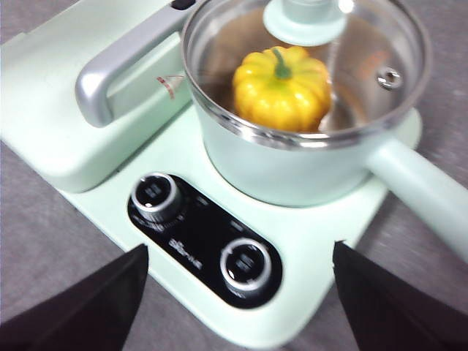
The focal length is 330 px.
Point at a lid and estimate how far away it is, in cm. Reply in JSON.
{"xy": [307, 22], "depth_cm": 19.3}
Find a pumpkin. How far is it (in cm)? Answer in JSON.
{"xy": [281, 88], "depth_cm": 25.0}
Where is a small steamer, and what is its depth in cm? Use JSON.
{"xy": [292, 164], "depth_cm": 20.1}
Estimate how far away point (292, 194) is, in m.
0.24
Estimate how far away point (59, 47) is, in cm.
30.9
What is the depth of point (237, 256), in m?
0.22
